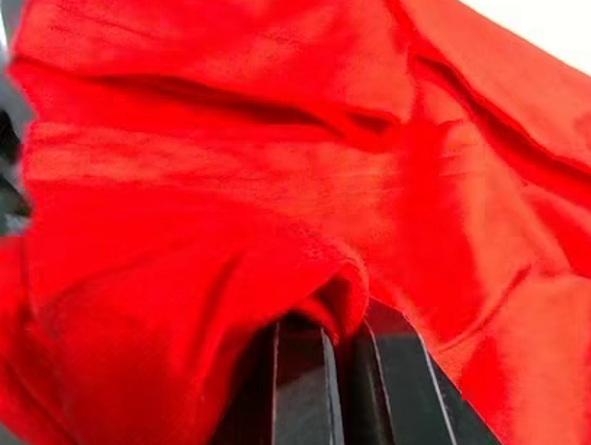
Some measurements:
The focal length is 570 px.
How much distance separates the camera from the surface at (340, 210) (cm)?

around 14.1 centimetres

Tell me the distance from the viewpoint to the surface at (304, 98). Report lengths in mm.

around 150 millimetres

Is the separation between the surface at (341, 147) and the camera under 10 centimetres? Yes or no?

no

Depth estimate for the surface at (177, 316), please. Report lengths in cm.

around 7.4 centimetres

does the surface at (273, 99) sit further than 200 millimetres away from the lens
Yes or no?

no

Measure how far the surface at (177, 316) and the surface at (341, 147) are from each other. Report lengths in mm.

around 91 millimetres

